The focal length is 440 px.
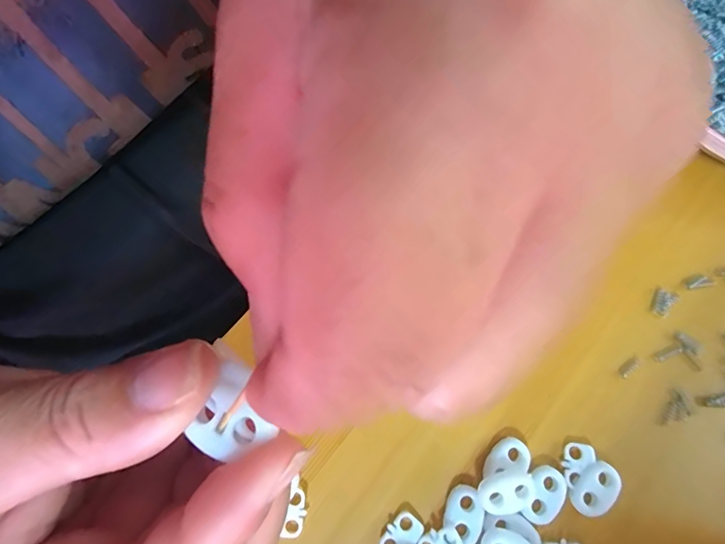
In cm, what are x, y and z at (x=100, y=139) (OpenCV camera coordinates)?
(-10.3, -5.2, 17.3)

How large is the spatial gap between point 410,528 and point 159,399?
0.431 feet

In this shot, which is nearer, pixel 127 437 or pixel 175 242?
pixel 127 437

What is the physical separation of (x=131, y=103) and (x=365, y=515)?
0.618 feet

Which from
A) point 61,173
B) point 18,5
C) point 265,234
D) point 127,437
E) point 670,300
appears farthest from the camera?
point 670,300

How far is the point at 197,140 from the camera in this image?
213 mm

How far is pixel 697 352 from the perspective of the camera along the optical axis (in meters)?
0.20

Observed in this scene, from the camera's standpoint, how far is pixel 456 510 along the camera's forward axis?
0.17 m

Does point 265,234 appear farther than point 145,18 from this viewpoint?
No

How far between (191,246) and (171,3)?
0.11 metres

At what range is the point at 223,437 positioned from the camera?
91 millimetres

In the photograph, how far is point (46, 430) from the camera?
87 millimetres

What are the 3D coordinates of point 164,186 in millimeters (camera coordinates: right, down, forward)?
(-97, -42, 215)

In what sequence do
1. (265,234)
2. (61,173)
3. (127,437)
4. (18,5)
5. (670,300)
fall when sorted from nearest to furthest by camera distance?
(265,234) → (127,437) → (18,5) → (61,173) → (670,300)

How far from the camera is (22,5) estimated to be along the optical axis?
0.474 feet

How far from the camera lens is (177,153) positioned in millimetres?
213

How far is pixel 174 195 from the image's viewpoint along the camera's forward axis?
0.714 feet

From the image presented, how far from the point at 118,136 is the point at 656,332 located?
0.25 m

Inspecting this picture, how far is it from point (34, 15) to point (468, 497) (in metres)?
0.24

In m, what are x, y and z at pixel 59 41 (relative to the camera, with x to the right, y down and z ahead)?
(-0.105, -0.080, 0.152)

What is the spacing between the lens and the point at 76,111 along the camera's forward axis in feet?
0.54

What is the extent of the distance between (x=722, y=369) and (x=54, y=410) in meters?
0.25

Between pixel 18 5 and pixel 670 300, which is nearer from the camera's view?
pixel 18 5
